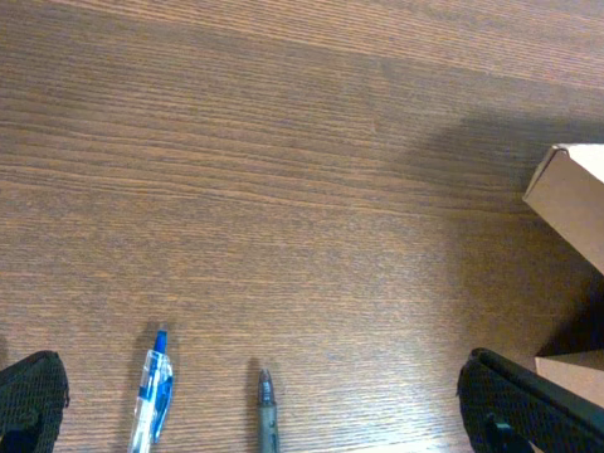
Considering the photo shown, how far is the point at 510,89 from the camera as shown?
29.9 cm

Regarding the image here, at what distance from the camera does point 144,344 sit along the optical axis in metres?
0.207

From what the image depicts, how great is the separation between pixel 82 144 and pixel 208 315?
0.115m

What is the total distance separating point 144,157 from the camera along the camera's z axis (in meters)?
0.219

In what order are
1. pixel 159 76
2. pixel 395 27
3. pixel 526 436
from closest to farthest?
pixel 526 436, pixel 159 76, pixel 395 27

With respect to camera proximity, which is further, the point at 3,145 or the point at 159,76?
the point at 159,76

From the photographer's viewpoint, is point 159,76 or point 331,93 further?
point 331,93

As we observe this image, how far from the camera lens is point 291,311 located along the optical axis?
23.1cm

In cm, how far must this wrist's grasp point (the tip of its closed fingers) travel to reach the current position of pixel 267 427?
13.9

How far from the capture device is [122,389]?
7.90 inches

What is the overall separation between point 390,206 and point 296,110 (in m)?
0.083

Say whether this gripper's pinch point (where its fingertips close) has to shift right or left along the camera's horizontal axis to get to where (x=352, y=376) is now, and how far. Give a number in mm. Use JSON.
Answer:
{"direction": "right", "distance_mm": 37}

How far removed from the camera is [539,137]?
300mm

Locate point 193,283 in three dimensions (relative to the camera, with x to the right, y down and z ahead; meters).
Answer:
(-0.059, 0.031, 0.218)

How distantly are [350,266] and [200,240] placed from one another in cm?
8.9

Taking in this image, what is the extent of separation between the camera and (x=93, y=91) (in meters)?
0.216

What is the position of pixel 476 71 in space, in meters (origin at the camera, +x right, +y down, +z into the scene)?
(0.120, -0.108, 0.293)

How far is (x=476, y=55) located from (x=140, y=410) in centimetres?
30.8

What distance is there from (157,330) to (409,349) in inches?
5.77

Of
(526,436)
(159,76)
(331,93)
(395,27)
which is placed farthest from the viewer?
(395,27)

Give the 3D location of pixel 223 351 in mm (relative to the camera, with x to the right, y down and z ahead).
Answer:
(-43, 68, 218)

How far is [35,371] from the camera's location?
80 millimetres

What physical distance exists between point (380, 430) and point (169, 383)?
0.405 feet

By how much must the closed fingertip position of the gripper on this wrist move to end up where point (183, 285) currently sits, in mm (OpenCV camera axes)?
(-56, -2, 122)

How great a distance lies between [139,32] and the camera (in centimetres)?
22.8

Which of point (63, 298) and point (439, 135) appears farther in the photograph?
point (439, 135)

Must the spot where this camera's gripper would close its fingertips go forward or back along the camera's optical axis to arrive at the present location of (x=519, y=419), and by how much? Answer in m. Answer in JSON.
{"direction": "back", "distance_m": 0.017}
